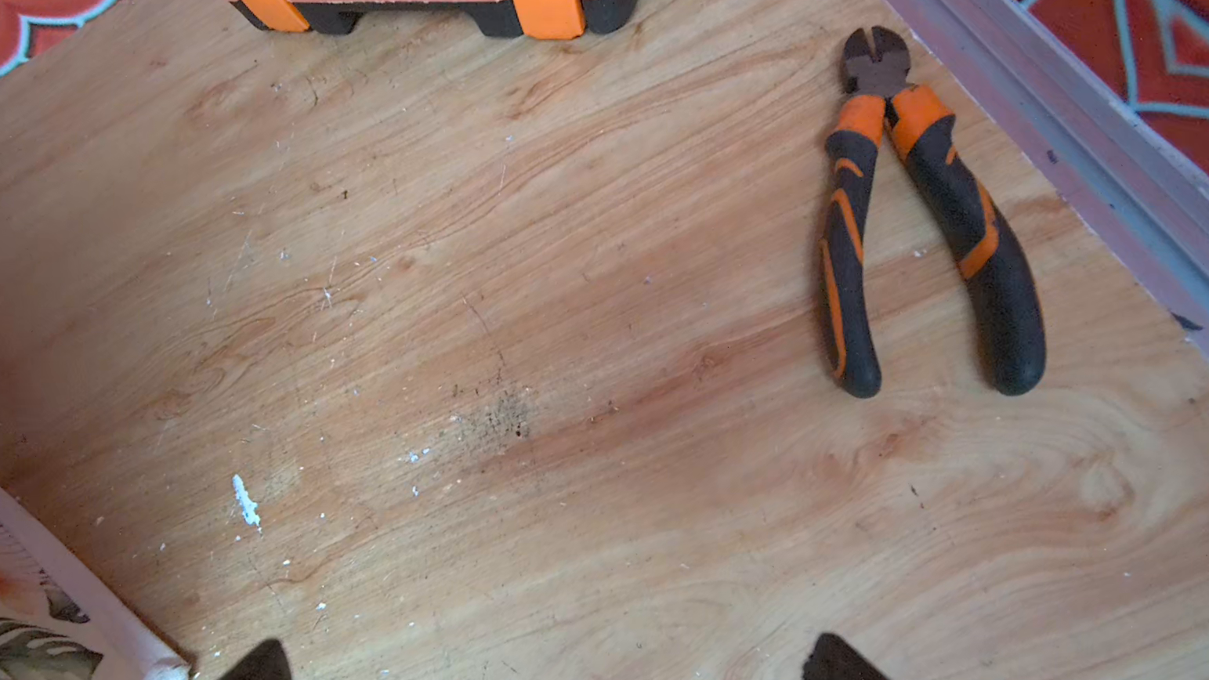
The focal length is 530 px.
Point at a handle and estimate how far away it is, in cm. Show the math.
Position in the image: (977, 231)
Edges: (913, 87), (1035, 384)
Size in pixels = sqrt((1035 - 913)^2 + (384 - 87)^2) = 321 px
Physical size ≈ 12.0 cm
Depth = focal length * physical size / size in pixels = 530 * 12.0 / 321 = 19.8 cm
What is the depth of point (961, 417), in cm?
19.6
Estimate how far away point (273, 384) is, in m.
0.278
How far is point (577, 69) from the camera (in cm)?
28.8
